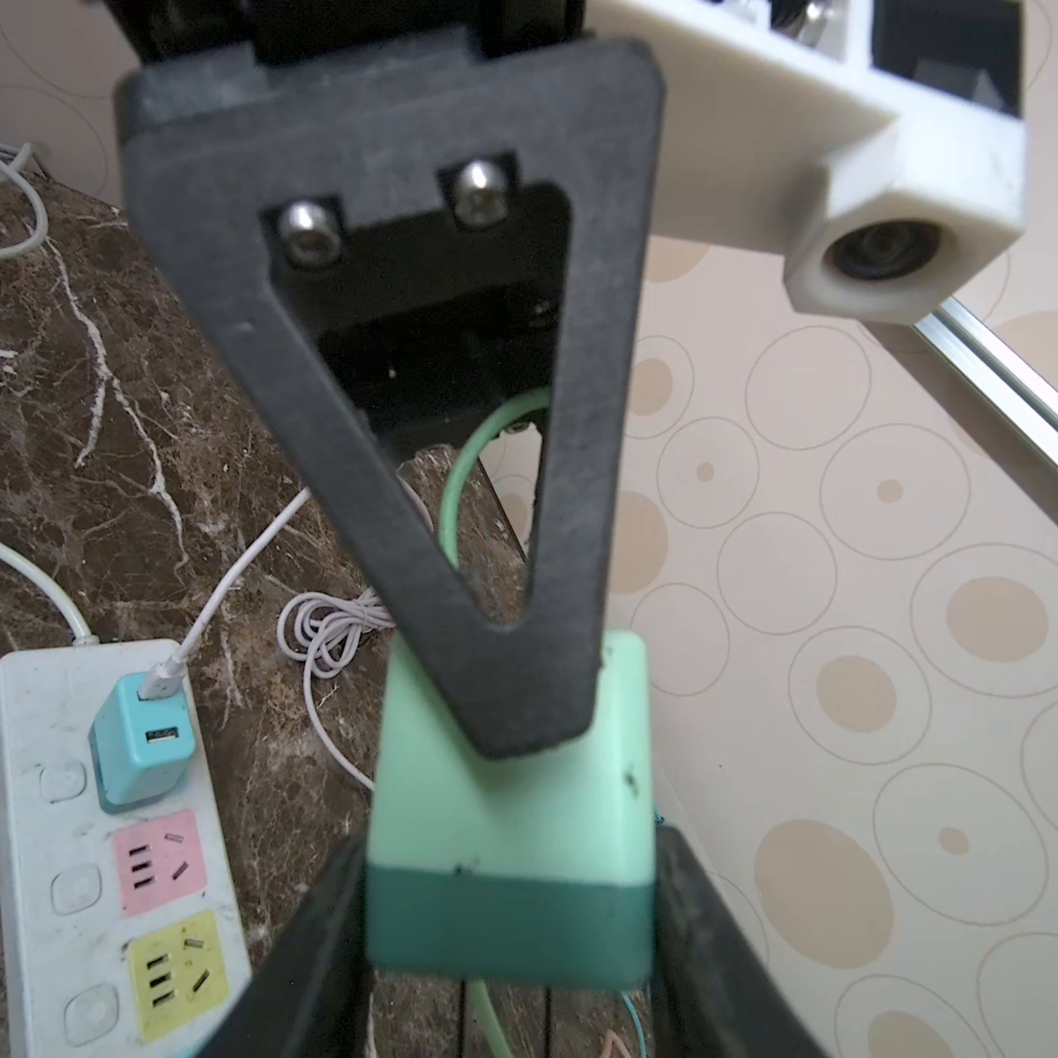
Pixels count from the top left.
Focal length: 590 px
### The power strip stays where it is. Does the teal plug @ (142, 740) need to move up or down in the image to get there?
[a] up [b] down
b

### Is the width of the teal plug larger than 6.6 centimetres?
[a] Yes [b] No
b

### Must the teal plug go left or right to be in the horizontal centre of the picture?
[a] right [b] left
a

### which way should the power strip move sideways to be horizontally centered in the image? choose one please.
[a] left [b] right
b

